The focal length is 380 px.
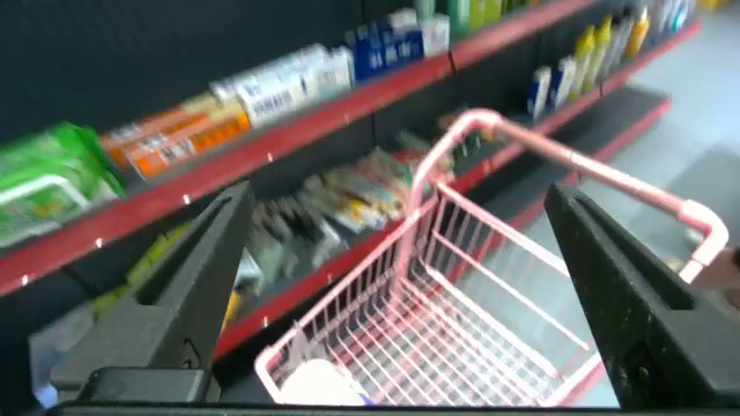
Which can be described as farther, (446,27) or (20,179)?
(446,27)

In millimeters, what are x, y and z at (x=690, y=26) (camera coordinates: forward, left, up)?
(1772, -1523, 866)

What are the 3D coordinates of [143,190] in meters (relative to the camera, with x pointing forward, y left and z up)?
(0.556, 0.331, 0.028)

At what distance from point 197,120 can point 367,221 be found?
1.694 feet

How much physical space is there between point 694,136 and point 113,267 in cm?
255.1

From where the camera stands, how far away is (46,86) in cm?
67.6

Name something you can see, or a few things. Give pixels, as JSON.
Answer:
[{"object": "cart", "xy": [486, 289]}]

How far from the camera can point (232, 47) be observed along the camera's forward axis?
82.8 centimetres

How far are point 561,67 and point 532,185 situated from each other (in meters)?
0.466

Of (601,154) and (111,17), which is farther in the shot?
(601,154)

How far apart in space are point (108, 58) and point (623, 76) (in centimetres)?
172.9

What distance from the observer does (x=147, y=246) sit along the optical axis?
37.19 inches

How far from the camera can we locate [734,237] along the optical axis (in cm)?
152.3

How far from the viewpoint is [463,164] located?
1.132 metres

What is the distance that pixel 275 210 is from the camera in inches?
40.24

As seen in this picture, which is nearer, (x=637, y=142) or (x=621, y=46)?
(x=621, y=46)

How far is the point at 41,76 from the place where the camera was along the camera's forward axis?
66.6 cm

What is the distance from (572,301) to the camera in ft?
4.662
